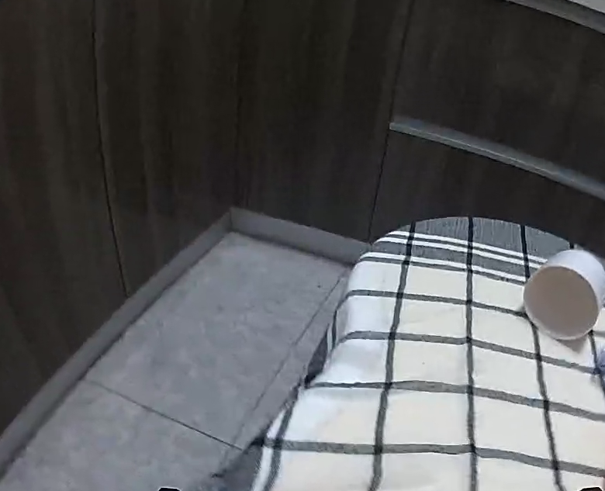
Q1. depth of the white cup at [567, 303]
Roughly is fine.
A1. about 14 in

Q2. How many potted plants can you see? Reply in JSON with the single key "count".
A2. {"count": 0}

Q3. What's the straight distance from the surface at [288, 198] over to the white cup at [567, 303]? Roughly is fine.
A3. about 38 in

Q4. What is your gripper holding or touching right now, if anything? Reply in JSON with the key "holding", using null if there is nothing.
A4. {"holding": null}

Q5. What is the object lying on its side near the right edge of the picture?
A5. A white cup

